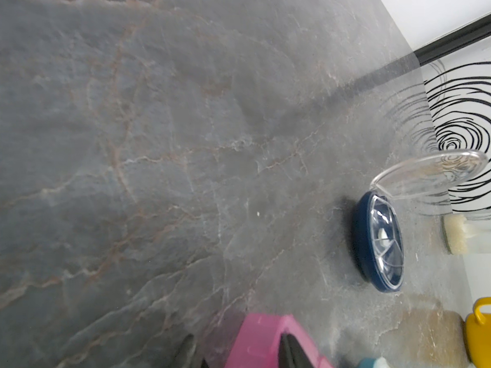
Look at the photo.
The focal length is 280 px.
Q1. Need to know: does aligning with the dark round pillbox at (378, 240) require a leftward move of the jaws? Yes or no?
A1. No.

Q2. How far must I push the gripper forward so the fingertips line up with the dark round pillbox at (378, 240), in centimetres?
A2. 10.5

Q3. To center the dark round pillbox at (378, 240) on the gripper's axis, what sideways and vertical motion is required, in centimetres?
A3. right by 10.6 and down by 3.8

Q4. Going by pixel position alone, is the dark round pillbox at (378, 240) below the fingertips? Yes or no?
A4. No.

